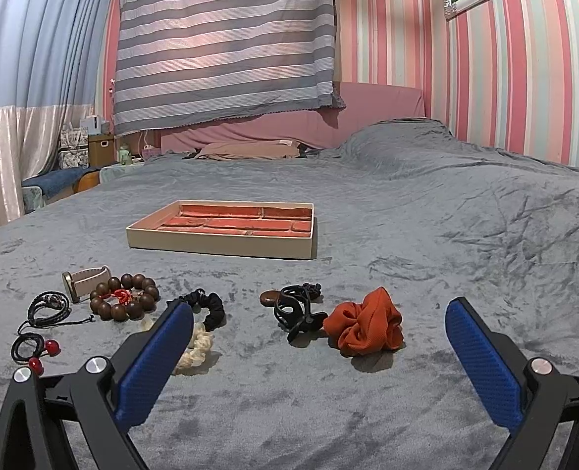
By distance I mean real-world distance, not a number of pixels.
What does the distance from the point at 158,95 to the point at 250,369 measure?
7.418 feet

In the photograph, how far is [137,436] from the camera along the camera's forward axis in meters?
0.167

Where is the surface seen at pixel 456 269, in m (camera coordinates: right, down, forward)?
(0.251, 0.056, 0.414)

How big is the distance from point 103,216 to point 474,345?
0.829m

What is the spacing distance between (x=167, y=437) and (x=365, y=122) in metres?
2.199

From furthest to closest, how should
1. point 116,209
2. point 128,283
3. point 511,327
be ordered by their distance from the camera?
point 116,209
point 128,283
point 511,327

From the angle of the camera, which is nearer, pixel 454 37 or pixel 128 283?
pixel 128 283

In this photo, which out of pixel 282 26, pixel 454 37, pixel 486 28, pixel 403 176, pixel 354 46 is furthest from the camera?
pixel 354 46

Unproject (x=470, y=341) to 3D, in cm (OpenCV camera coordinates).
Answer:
(6.0, 3.7, 8.5)

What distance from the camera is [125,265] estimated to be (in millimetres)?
433

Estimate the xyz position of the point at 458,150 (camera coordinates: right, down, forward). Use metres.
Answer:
(0.813, -0.403, 1.282)

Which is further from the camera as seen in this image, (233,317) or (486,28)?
(486,28)

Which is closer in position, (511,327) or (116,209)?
(511,327)

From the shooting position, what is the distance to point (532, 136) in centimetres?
97.4

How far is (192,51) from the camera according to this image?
1.866 meters

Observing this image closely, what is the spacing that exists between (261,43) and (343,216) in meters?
1.774

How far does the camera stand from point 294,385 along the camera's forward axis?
0.235 m

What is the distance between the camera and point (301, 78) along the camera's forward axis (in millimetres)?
1946

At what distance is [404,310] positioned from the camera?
0.338 metres

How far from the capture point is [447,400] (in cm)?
19.4

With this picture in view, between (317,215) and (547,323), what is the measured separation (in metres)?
0.537

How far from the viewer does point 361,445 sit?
0.556 feet

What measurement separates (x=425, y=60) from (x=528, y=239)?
85.47 inches
